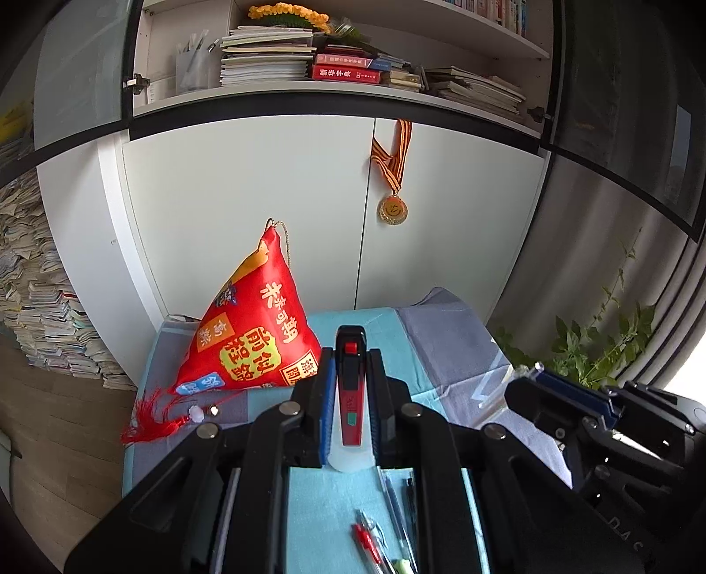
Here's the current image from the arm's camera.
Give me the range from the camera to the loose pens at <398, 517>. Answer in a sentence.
I'd estimate 208mm.
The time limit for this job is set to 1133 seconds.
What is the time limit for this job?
The time limit is 1133 seconds.
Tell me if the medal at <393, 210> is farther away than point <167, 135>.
Yes.
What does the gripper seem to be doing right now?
Gripping a red and black tool
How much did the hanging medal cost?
Can't tell from the photo
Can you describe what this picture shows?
A black gripper holds a red and black object over a cloth-covered desk with a red pointed cushion and pens, in front of white cabinet doors with a medal hanging on them and a shelf of books above.
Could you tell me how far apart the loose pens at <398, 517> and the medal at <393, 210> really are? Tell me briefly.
Estimated: 544mm.
